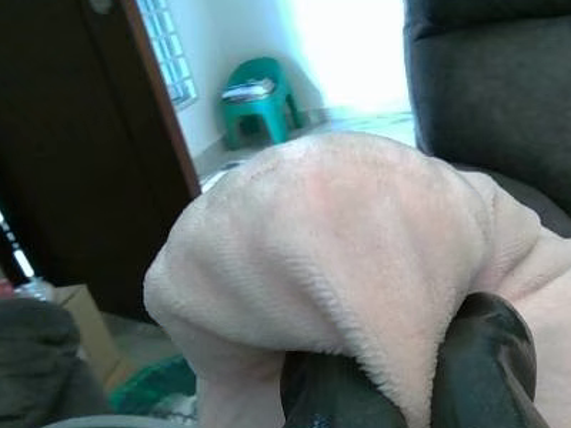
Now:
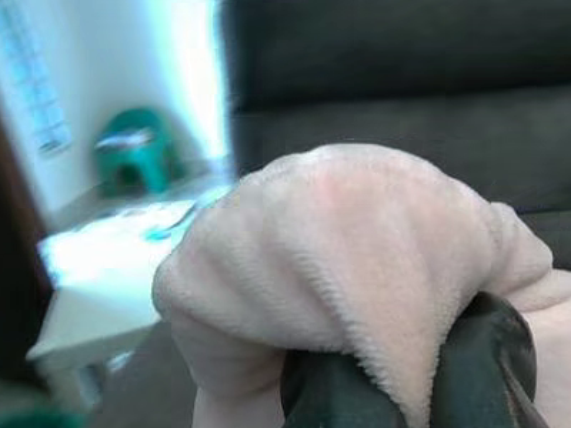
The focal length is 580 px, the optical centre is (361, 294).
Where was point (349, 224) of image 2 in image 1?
moved
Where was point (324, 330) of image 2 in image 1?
moved
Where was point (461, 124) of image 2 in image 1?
out of view
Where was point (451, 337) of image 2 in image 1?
on the gripper
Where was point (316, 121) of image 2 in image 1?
[516, 41]
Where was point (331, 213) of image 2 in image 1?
moved
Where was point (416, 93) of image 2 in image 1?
out of view
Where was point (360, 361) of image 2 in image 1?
moved
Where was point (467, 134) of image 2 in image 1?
out of view
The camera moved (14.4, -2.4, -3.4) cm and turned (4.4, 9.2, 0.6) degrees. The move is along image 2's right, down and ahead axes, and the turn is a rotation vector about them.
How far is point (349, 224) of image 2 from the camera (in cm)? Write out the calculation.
In image 1: it moved, so can't triangulate
Depth ≈ 7.5 cm
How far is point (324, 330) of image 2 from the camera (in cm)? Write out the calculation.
In image 1: it moved, so can't triangulate
Depth ≈ 7.2 cm
